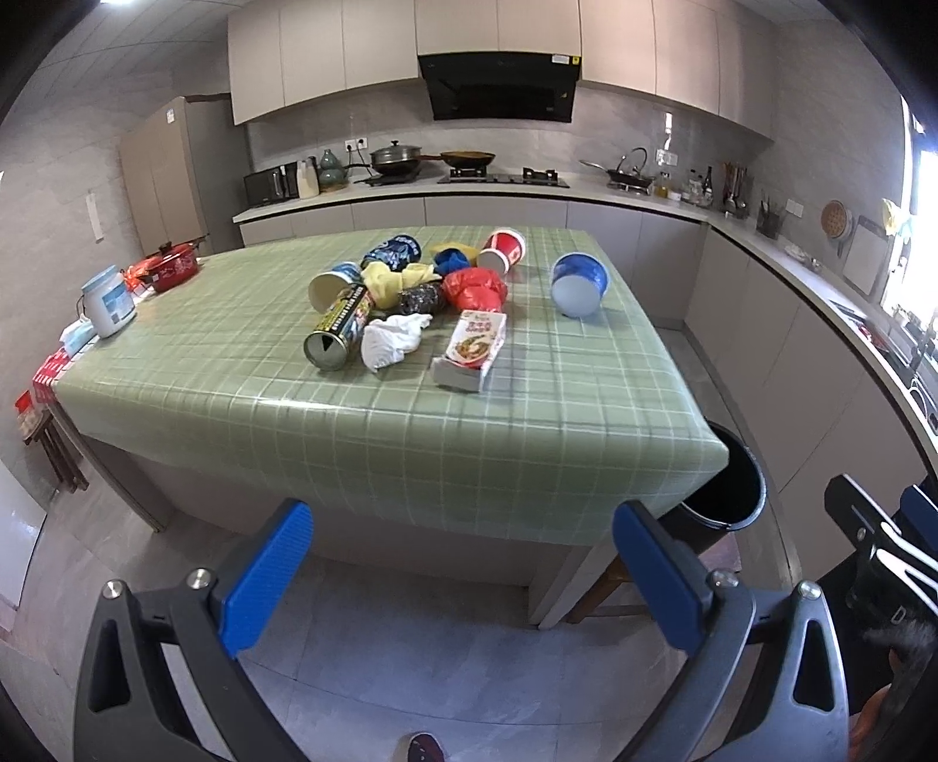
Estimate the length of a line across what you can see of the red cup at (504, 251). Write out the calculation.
True span ≈ 6.4 cm
Edge pixels: (485, 242), (520, 260)
Span in pixels = sqrt((520 - 485)^2 + (260 - 242)^2) = 39 px
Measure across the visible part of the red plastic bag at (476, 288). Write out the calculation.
True span ≈ 8.3 cm
Edge pixels: (443, 287), (507, 290)
Span in pixels = sqrt((507 - 443)^2 + (290 - 287)^2) = 64 px
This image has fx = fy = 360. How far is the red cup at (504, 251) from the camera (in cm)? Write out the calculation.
Distance from the camera = focal length * true span / span in pixels = 360 * 6.4 / 39 = 59.1 cm
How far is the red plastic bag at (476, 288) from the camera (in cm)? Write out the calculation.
Distance from the camera = focal length * true span / span in pixels = 360 * 8.3 / 64 = 46.7 cm
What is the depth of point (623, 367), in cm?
37.7
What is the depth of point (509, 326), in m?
0.45
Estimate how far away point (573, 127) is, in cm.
170.7
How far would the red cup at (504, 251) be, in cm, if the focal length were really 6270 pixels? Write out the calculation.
Distance from the camera = focal length * true span / span in pixels = 6270 * 6.4 / 39 = 1028.9 cm
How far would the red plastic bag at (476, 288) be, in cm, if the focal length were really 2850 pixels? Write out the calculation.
Distance from the camera = focal length * true span / span in pixels = 2850 * 8.3 / 64 = 369.6 cm
